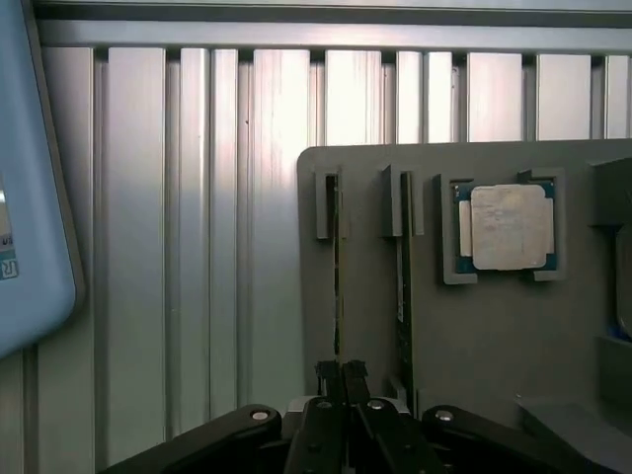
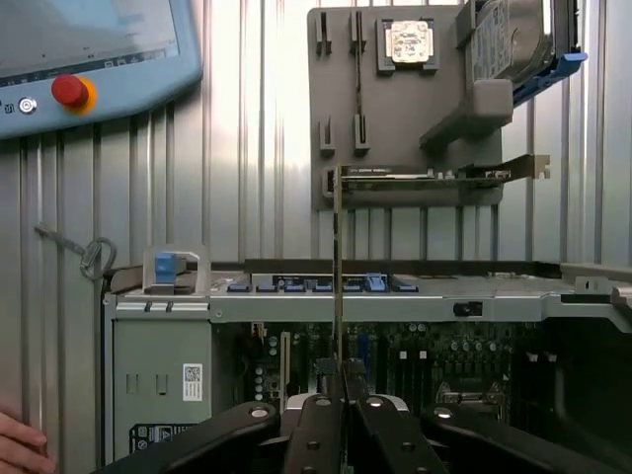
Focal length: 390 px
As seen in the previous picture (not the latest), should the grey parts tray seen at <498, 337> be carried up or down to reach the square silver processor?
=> Up
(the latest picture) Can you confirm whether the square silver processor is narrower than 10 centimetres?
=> Yep
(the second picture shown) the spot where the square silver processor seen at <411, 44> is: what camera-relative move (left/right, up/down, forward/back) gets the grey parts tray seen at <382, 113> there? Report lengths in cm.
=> Right: 2.8 centimetres, up: 6.8 centimetres, back: 1.3 centimetres
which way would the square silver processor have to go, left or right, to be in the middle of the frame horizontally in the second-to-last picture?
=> Left
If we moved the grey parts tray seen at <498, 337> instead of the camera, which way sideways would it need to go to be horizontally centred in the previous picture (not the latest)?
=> Left
